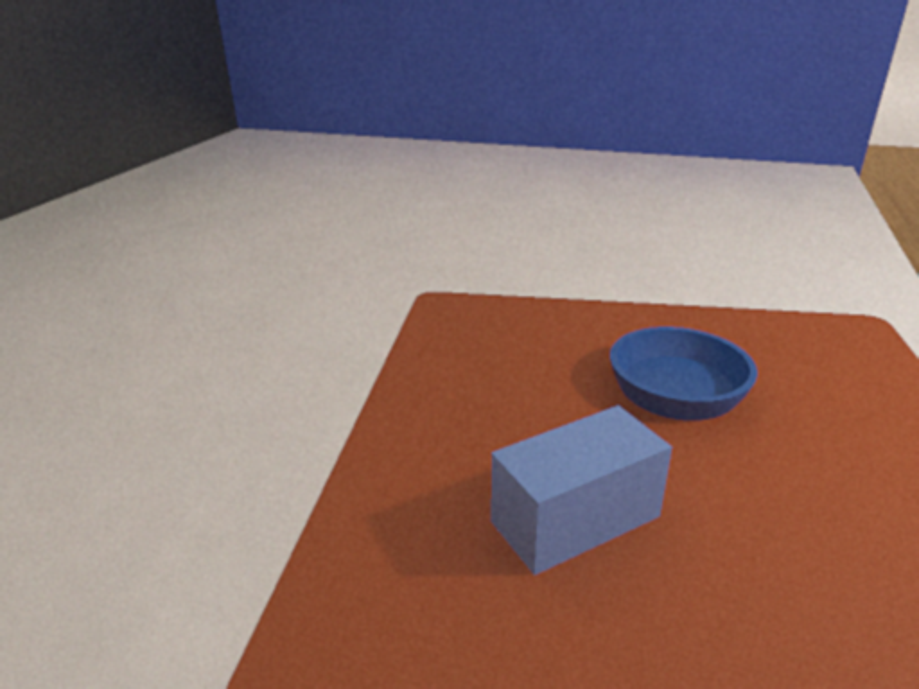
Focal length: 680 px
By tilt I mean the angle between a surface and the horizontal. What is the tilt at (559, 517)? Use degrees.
Around 90 deg
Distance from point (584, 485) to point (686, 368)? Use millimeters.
Around 201 mm
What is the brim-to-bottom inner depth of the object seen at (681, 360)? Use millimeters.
Around 19 mm
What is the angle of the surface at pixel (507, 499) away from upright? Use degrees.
Around 0 deg
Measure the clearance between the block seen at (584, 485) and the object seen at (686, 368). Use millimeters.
Around 60 mm
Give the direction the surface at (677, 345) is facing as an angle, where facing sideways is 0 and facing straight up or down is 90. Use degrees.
Around 22 deg
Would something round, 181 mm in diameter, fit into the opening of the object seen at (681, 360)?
No
